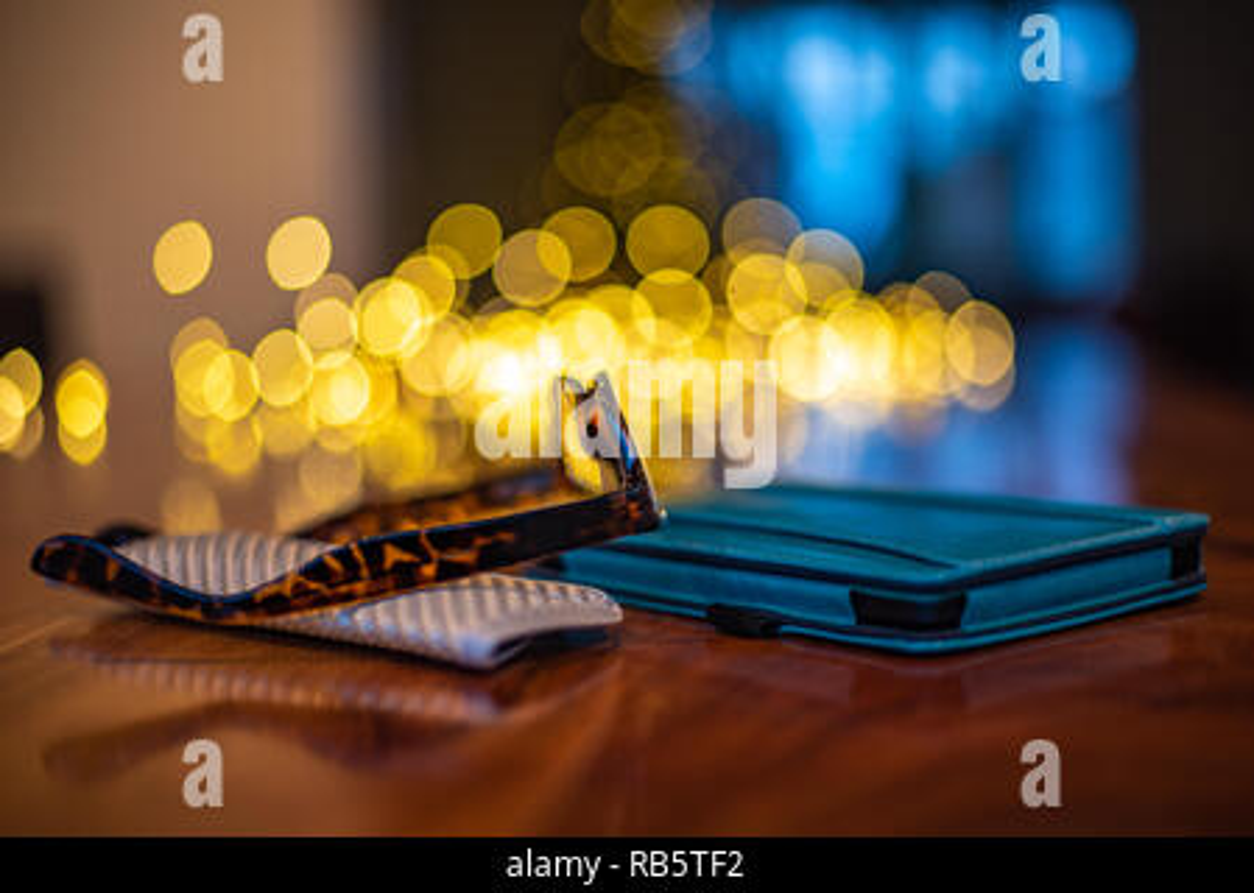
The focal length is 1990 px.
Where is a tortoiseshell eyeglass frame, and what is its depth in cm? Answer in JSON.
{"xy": [400, 537], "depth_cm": 46.6}
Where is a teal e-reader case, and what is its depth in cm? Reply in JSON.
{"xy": [900, 565], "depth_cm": 47.6}
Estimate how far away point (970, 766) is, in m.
0.424
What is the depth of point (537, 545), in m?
0.470
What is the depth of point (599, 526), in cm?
47.5
